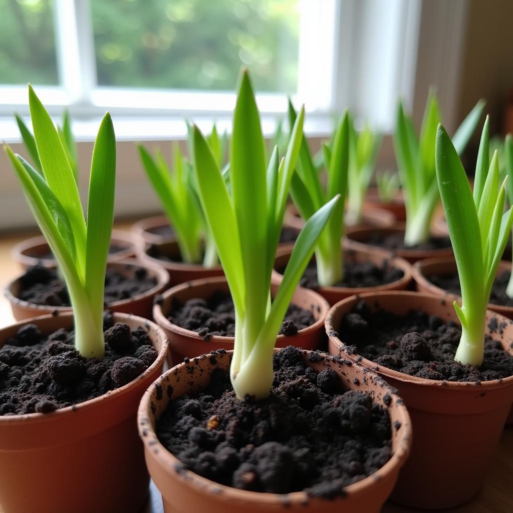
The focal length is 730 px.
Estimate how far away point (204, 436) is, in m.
0.30
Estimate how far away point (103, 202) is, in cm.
33.4
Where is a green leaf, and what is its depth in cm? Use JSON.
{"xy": [100, 211], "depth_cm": 33.5}
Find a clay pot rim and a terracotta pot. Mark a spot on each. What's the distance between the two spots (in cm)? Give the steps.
Clay pot rim: pixel (256, 495), depth ≈ 25.9 cm
Terracotta pot: pixel (215, 342), depth ≈ 36.5 cm
Difference in the image plane ≈ 4.7 cm
Depth difference = 36.5 − 25.9 = 10.6 cm
Straight-line distance = √(difference in the image plane² + depth difference²) = √(4.7² + 10.6²) = 11.6 cm
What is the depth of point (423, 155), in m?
0.51
